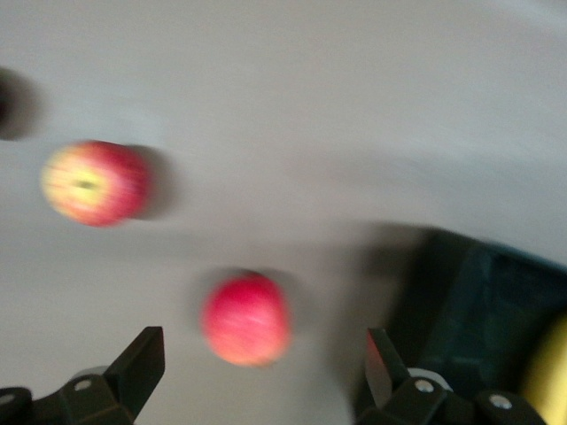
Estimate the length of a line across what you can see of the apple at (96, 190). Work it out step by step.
Physical span ≈ 6.9 cm
Edges: (96, 141), (96, 226)
Span in the image = 226 - 141 = 85 px
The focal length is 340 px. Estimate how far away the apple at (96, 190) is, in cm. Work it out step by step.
Depth = focal length × physical span / span in the image = 340 × 6.9 / 85 = 27.6 cm
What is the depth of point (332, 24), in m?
0.305
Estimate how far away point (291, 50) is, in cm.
30.8
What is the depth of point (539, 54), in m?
0.315
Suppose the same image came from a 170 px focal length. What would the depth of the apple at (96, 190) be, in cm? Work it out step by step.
Depth = focal length × physical span / span in the image = 170 × 6.9 / 85 = 13.8 cm
